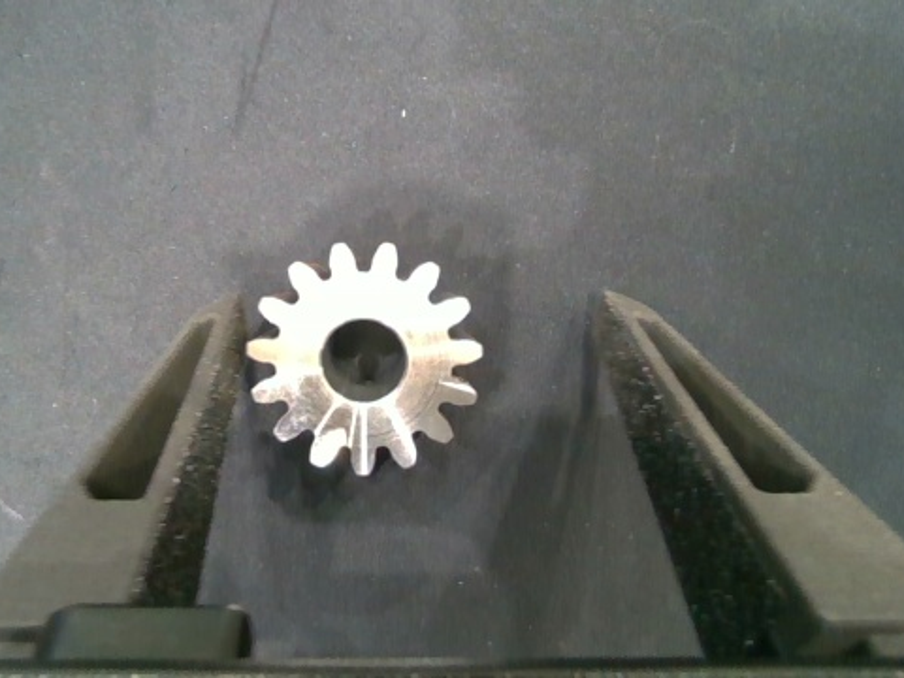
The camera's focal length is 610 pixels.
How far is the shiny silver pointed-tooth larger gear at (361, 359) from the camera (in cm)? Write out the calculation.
True span: about 3.9 cm
Edges: (253, 359), (477, 359)
Span in the image = 477 - 253 = 224 px
Depth = focal length * true span / span in the image = 610 * 3.9 / 224 = 10.6 cm
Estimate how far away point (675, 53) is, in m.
0.12
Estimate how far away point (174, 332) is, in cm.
13.4
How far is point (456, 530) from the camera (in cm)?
13.6
